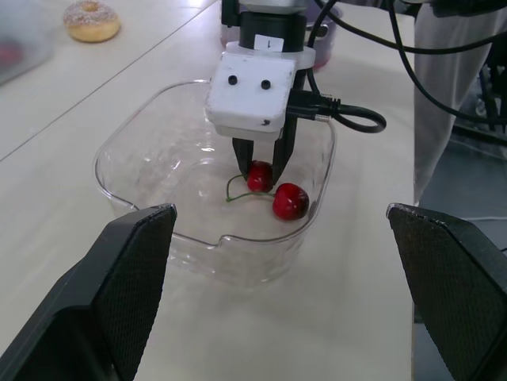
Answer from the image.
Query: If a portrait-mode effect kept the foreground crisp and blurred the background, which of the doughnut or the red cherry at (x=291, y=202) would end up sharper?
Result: the red cherry
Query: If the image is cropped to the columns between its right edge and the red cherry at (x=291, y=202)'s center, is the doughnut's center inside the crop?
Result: no
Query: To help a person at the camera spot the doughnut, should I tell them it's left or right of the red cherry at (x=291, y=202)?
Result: left
